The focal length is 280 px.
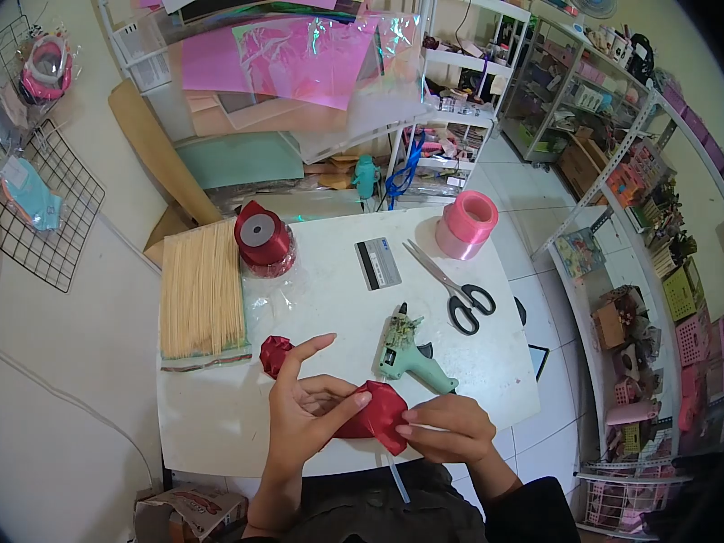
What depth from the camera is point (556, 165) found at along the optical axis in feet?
4.987

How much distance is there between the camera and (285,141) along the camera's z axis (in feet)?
3.043

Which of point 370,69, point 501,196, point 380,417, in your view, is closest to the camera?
point 380,417

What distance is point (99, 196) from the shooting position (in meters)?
0.519

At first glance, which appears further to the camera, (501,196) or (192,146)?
(501,196)

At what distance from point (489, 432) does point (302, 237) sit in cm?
37.7

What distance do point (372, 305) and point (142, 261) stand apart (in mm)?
912

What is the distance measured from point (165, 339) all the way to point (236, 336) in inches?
4.76

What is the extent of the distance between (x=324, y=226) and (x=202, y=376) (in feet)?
1.009

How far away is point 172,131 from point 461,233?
3.379 ft

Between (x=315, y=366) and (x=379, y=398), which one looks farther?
(x=315, y=366)

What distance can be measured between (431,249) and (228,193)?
1.166 meters

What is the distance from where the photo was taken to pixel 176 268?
377mm

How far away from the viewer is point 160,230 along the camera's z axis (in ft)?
2.870

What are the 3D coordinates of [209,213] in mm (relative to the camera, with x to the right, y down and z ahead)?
(-629, -242, 1018)

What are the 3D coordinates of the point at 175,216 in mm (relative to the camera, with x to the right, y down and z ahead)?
(-793, -234, 982)

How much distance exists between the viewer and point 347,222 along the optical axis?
1.510 ft

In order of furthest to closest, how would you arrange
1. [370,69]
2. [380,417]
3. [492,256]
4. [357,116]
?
[357,116], [370,69], [492,256], [380,417]

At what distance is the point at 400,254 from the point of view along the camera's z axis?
0.440 m

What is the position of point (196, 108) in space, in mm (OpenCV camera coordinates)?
(-550, -553, 699)

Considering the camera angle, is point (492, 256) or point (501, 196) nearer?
point (492, 256)

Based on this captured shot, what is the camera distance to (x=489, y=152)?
5.180 feet

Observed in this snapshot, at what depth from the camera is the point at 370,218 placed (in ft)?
1.538
